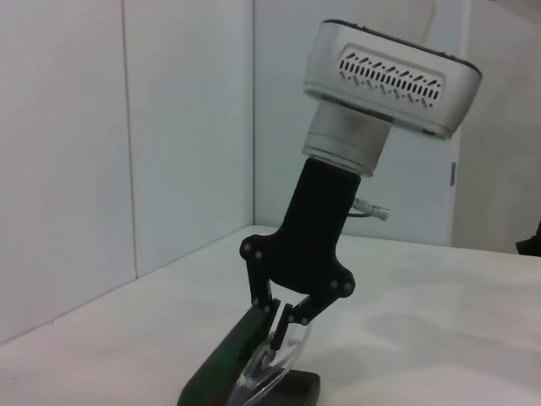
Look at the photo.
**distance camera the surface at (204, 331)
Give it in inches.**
23.3

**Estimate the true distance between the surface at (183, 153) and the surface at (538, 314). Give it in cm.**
54.1

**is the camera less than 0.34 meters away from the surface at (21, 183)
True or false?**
false

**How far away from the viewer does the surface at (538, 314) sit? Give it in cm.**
64.6

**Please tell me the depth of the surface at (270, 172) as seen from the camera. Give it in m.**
1.031

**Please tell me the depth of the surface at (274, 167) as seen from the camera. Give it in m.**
1.025

